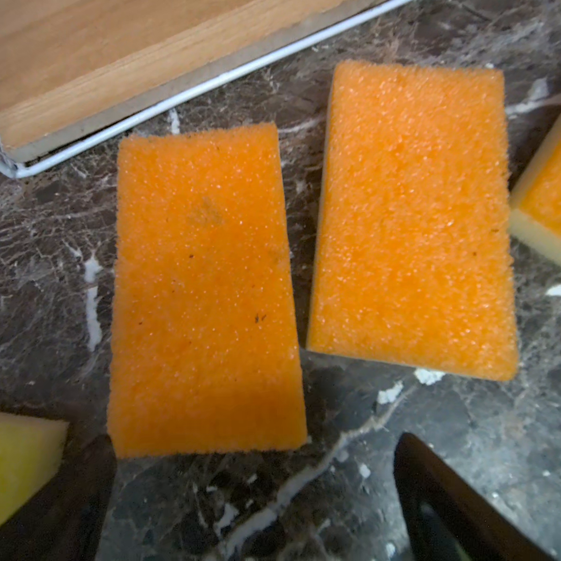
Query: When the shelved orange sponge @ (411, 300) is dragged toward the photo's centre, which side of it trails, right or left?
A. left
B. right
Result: B
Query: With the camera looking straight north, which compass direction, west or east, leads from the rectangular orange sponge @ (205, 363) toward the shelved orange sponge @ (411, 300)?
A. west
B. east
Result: B
